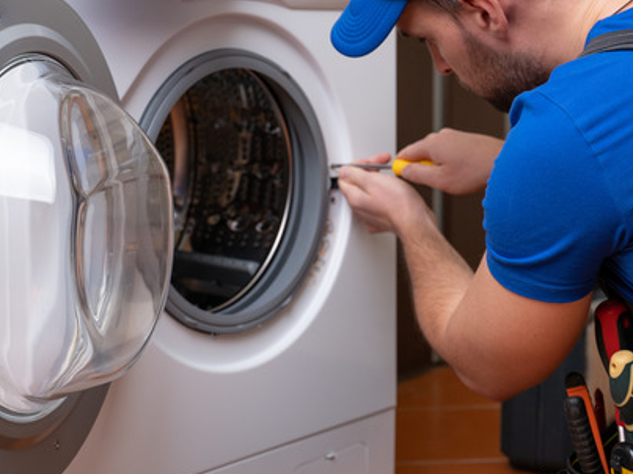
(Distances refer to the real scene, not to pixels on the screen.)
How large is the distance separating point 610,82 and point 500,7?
23 cm

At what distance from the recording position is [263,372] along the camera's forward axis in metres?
1.50

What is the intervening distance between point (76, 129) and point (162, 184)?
0.46ft

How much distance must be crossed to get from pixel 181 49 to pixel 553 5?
1.57 ft

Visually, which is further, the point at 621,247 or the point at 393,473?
the point at 393,473

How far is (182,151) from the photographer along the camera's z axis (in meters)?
1.71

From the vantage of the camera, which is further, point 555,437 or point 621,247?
point 555,437

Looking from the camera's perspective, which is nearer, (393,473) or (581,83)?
(581,83)

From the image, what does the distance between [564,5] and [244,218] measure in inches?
28.0

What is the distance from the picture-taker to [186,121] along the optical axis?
5.57 ft

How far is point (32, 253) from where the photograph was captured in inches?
41.2

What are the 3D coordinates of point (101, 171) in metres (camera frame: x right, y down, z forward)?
(-0.21, -0.06, 1.09)

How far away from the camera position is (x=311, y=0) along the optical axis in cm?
149

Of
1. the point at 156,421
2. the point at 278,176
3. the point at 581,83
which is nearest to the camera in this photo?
the point at 581,83

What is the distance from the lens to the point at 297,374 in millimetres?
1559

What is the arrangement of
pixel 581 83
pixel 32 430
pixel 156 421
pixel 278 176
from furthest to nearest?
pixel 278 176, pixel 156 421, pixel 32 430, pixel 581 83

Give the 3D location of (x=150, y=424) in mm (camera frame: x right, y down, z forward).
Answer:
(-203, 230, 1362)

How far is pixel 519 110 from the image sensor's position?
3.28 ft

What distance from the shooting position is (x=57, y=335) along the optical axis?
3.49 feet

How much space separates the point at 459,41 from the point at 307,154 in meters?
0.45

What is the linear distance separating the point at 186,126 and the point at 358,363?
1.49 ft

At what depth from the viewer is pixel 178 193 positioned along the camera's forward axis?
5.68 feet

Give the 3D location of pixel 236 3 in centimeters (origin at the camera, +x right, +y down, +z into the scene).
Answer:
(-10, -30, 139)
